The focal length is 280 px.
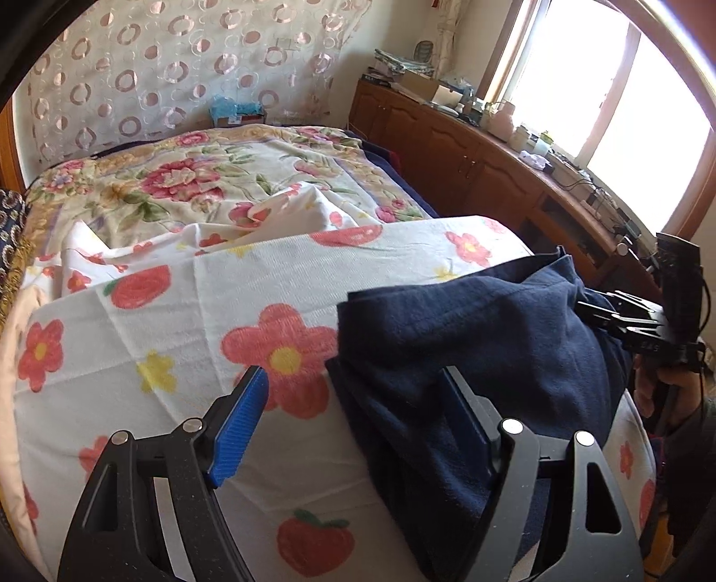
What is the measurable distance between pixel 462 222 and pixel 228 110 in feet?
5.219

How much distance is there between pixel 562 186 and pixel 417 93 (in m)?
0.941

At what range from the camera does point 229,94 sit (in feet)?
3.920

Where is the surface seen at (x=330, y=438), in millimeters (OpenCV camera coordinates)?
(-10, 65, 121)

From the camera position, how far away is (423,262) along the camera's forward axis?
0.680ft

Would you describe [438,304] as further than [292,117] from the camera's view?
No

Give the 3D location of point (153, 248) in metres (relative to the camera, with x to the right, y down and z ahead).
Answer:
(-0.376, -0.100, 0.420)

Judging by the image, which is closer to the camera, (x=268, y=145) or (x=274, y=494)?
(x=274, y=494)

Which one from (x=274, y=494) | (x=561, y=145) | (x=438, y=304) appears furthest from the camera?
(x=561, y=145)

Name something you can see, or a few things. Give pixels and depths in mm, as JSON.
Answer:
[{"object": "dark navy garment", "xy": [483, 349], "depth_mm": 123}, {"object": "white flower-print towel", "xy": [178, 313], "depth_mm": 137}]

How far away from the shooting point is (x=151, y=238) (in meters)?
0.443

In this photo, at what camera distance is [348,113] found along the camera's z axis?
5.562 ft

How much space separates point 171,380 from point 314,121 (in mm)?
1991

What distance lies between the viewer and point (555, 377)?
0.115 meters

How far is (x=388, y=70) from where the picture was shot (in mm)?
1300

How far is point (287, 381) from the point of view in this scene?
133 millimetres

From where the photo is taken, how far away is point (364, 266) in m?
0.190

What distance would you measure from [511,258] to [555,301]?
0.430 feet
